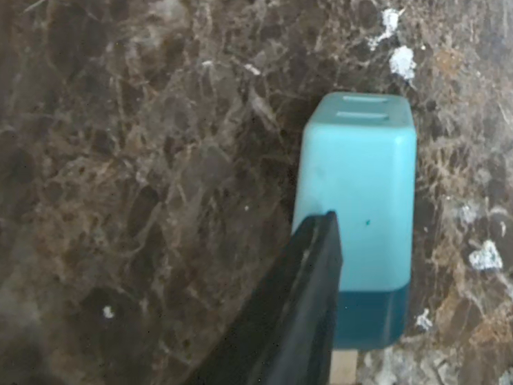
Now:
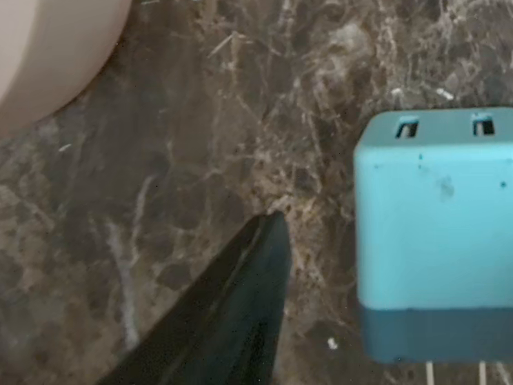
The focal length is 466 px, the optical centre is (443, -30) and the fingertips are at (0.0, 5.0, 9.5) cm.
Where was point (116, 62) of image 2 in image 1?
out of view
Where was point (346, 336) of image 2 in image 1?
[124, 304]
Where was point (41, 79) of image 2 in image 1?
out of view
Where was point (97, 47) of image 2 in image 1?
out of view
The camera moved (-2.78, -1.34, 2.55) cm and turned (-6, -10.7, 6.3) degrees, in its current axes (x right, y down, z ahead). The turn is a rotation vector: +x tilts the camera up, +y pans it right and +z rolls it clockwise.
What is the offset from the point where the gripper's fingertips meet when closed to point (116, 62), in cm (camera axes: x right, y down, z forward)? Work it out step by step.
In image 1: out of view, so can't triangulate
Depth by eye ≈ 12.6 cm
Right of the camera ≈ -8.9 cm
Down from the camera ≈ 2.3 cm
From the fingertips = (right, down, depth) - fingertips = (-8.9, 2.3, 12.6) - (0.0, 5.0, 9.5) = (-8.9, -2.7, 3.1) cm
If I closed now, would that point be between the fingertips? no
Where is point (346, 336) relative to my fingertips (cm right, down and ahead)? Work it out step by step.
In image 1: (124, 304)
Lens distortion: small
With the camera's turn undone = (124, 304) rotated by (6, 10.7, -6.3) degrees = (283, 233)
Parallax in y = 233 - 336 = -103 px
Pixels from centre = 233 - (-30) = 263 px
Depth = (focal length · move down - pixels from centre · move ahead) / parallax = (466 · (-1.34) - 263 · 2.55) / (-103) = (-624.44 - 670.65) / (-103) = -1295.09 / (-103) = 12.6 cm
Right of the camera ≈ -2.6 cm
Down from the camera ≈ 9.3 cm
From the fingertips = (right, down, depth) - fingertips = (-2.6, 9.3, 12.6) - (0.0, 5.0, 9.5) = (-2.6, 4.3, 3.1) cm
If I closed now, would that point be between the fingertips? no
